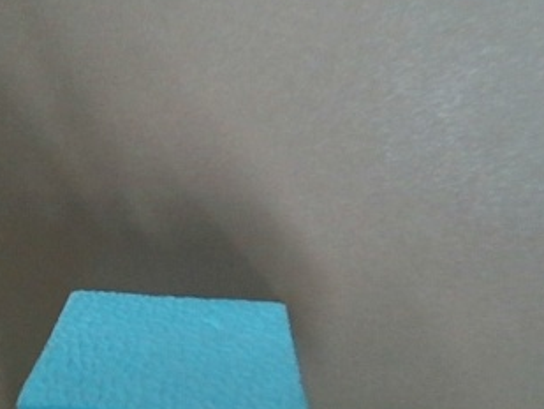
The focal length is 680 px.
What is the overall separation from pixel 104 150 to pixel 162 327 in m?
0.047

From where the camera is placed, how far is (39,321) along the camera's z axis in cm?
18.2

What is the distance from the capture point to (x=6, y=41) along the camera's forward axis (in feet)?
0.531

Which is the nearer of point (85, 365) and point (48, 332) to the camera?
point (85, 365)

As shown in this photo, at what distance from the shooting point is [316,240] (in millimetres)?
181

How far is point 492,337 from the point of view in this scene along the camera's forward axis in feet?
0.631

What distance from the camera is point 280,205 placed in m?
0.178

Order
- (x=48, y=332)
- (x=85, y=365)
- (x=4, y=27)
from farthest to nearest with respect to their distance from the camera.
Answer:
(x=48, y=332) > (x=4, y=27) > (x=85, y=365)

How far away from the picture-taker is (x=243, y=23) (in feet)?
0.542

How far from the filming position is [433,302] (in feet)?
0.617

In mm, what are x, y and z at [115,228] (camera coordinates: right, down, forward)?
(-41, 6, 177)

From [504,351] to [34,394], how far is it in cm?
12.9

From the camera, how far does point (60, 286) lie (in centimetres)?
18.0

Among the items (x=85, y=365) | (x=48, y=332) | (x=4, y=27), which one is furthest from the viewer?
(x=48, y=332)

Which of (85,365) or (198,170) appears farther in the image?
(198,170)

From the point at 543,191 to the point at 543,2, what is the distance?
46mm

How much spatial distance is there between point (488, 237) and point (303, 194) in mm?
50

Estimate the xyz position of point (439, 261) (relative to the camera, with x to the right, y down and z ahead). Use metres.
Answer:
(0.043, 0.015, 0.185)

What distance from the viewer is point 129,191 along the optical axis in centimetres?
17.4

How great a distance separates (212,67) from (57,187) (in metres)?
0.050

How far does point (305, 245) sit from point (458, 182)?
42 mm

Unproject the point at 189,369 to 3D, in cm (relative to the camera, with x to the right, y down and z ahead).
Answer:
(-1.8, 3.5, 14.1)

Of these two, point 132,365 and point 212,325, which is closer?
point 132,365
